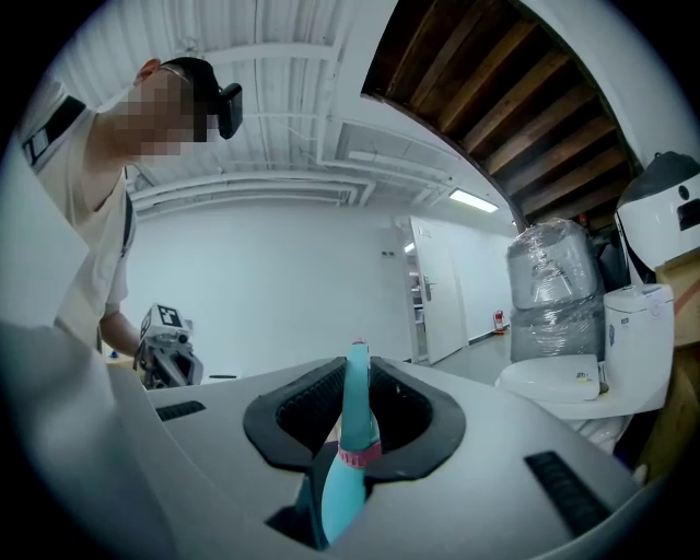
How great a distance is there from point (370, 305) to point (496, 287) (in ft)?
8.284

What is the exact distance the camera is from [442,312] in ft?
6.704

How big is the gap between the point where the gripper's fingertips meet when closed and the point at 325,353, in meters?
1.808

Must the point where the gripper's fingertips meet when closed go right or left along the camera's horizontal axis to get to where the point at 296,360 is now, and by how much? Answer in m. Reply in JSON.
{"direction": "left", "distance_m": 0.636}

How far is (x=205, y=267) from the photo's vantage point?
1551 millimetres

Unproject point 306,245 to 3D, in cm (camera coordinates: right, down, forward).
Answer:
(-59.2, -40.0, 189.8)

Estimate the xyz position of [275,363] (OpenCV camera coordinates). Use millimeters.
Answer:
(-876, 909, 1563)

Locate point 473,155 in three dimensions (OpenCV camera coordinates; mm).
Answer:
(970, -1031, 1019)

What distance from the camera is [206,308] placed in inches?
58.14

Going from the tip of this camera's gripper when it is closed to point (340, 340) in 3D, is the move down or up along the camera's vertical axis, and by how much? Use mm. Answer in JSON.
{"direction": "down", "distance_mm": 634}

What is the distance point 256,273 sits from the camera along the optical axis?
1698mm

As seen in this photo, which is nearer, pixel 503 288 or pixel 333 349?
pixel 333 349

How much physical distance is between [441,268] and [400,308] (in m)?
0.846

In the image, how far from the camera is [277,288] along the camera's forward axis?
172.6 cm

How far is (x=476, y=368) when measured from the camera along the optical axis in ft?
4.722

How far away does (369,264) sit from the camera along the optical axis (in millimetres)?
2046

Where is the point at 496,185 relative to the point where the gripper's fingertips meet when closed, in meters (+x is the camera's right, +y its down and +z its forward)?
(1.207, -0.863, 0.954)

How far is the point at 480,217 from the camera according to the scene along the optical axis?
2.838m

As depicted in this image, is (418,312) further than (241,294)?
Yes

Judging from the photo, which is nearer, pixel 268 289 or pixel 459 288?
pixel 268 289

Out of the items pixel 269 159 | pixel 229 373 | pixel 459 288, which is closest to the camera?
pixel 229 373

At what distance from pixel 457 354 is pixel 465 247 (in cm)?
175.0

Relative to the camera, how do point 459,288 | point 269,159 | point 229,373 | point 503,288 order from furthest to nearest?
point 503,288, point 459,288, point 269,159, point 229,373

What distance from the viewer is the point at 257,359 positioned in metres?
1.526

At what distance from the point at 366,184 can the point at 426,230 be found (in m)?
1.057

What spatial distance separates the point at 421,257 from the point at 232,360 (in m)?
2.566

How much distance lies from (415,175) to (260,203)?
1.991 metres
